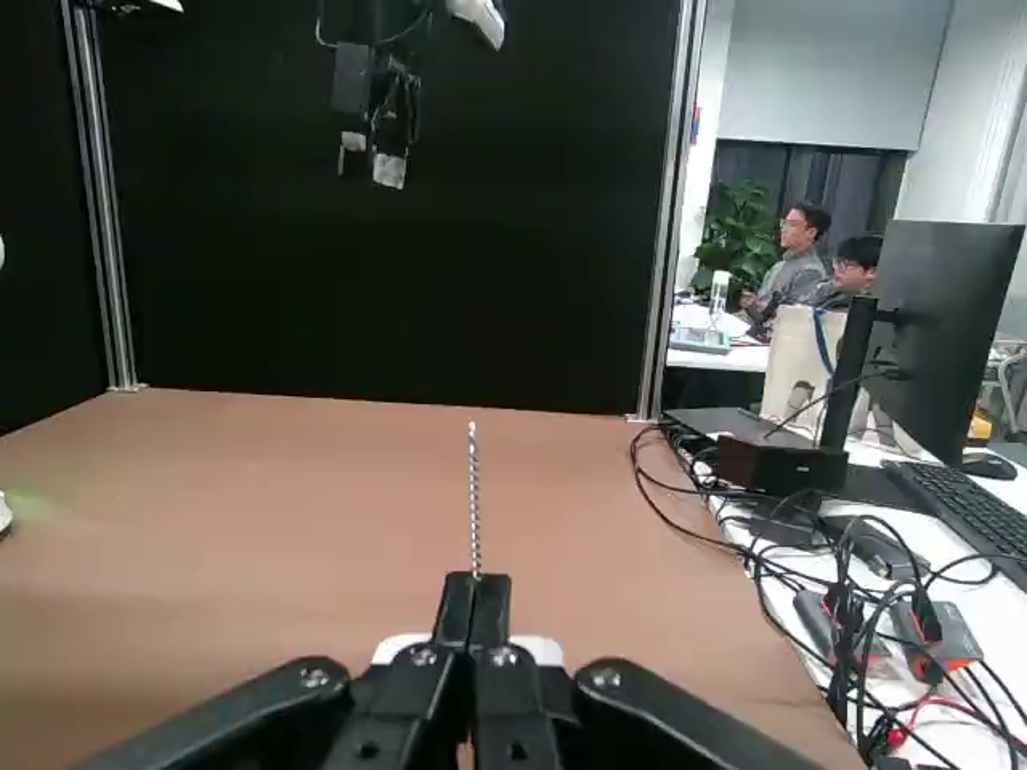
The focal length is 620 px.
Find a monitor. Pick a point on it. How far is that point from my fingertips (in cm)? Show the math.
Where the fingertips would meet: at (481, 605), depth ≈ 15.6 cm
Monitor: at (942, 271), depth ≈ 88.9 cm
Forward = object depth - fingertip depth = 88.9 - 15.6 = 73.3 cm
Right of the fingertips ≈ 62.4 cm
Down from the fingertips ≈ -22.2 cm
Straight-line distance = √(forward² + right² + down²) = √(73.3² + 62.4² + (-22.2)²) = 98.8 cm
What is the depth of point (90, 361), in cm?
128.8
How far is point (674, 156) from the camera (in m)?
1.206
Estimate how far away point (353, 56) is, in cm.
47.8
